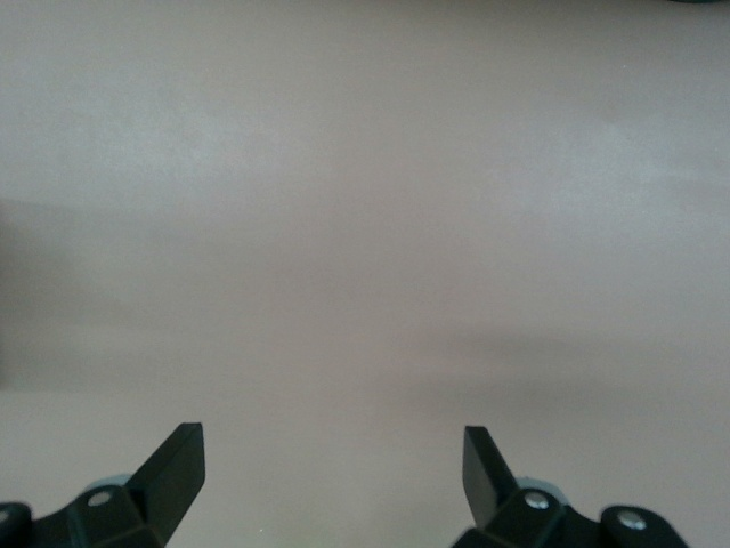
<question>What's the range from the camera to the spot at pixel (382, 161) (m)? No need to be exact.</question>
<answer>0.58 metres</answer>
<question>What's the range from the camera to the spot at pixel (493, 328) (m)? No need to be exact.</question>
<answer>0.62 metres</answer>
<question>What's the range from the camera to the spot at pixel (362, 329) (m)? No need to be exact.</question>
<answer>0.61 metres</answer>
